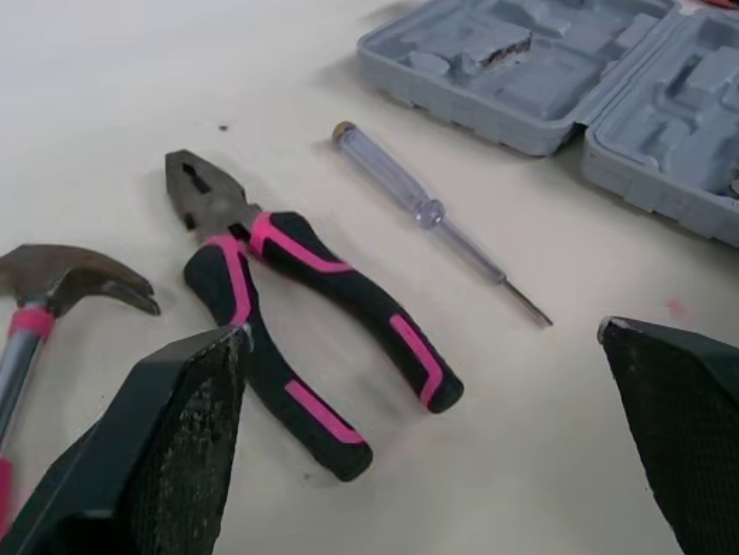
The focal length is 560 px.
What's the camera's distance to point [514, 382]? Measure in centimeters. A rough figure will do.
Roughly 18 cm
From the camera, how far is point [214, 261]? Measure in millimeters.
Roughly 195 mm
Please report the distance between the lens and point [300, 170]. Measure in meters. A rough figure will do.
Roughly 0.25 m
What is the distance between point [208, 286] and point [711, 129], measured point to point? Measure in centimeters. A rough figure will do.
Roughly 25 cm
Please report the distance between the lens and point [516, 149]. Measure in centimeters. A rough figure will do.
Roughly 27 cm
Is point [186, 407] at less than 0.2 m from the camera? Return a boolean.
True
